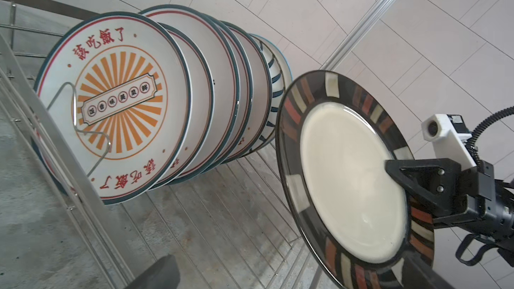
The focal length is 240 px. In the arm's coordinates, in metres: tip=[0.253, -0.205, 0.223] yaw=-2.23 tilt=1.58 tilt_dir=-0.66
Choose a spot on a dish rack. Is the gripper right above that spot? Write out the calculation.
Dish rack: pixel (228, 209)
Going straight down, the gripper lands: below the image
Gap right in the image: about 0.047 m
Gap up in the image: about 0.235 m
Image right, in the arm's axes = (cos(yaw), sin(yaw)) = (cos(-2.23), sin(-2.23)) = (-0.612, -0.790)
Image up, in the arm's axes = (-sin(yaw), cos(yaw)) = (0.790, -0.612)
Move = gap right * image right + gap up * image up = 0.047 * (-0.612, -0.790) + 0.235 * (0.790, -0.612) = (0.157, -0.181) m
Target = tip + move = (0.253, -0.205) + (0.157, -0.181) = (0.410, -0.386) m
Length of the move = sqrt(0.157^2 + (-0.181)^2) = 0.240 m
Lined up (within 0.02 m)? 0.240 >= 0.02, so no
